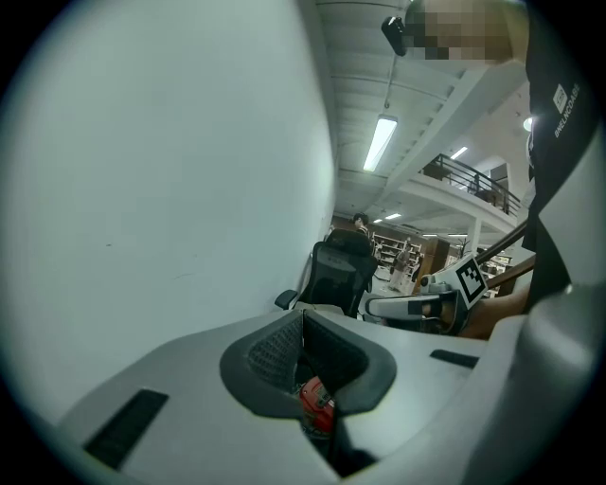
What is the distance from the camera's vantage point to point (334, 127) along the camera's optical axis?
1.73m

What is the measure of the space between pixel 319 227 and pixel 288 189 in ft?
5.31

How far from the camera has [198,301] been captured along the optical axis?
38.1cm

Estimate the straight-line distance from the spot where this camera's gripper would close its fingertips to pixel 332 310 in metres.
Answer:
1.10

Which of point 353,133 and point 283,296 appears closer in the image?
point 283,296

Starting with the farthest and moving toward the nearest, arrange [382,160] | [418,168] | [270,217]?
[382,160] > [418,168] > [270,217]

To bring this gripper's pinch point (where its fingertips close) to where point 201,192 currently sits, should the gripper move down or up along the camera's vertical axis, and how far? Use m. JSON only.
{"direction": "up", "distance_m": 0.181}

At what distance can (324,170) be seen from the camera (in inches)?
68.50

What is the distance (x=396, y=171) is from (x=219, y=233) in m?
3.31

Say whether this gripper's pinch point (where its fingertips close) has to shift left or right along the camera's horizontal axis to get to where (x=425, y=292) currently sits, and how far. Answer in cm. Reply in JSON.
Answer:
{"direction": "right", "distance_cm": 20.4}

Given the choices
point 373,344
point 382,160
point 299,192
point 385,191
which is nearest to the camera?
point 373,344

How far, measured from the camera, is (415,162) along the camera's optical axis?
172.2 cm

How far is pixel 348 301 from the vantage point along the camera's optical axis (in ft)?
3.60

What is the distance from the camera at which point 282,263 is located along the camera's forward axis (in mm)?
1102

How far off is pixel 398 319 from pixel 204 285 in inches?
20.25

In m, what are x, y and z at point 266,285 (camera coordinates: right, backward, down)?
(-0.236, -0.891, 0.292)

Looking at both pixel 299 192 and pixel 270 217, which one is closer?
pixel 270 217

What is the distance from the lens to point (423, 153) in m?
1.43

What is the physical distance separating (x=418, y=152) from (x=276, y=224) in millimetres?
2206

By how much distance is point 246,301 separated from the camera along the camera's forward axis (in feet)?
2.25

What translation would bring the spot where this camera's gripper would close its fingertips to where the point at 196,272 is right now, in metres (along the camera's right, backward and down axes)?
(-0.323, -0.252, 0.040)

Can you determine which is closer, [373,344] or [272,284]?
[373,344]

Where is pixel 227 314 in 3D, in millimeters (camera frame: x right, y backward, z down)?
(-327, -540, 323)

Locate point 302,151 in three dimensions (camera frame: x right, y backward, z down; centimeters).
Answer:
(-0.3, -91.8, -63.7)

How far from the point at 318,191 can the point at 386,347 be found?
179.8cm

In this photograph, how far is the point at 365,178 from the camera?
11.174 ft

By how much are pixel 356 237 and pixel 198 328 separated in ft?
3.85
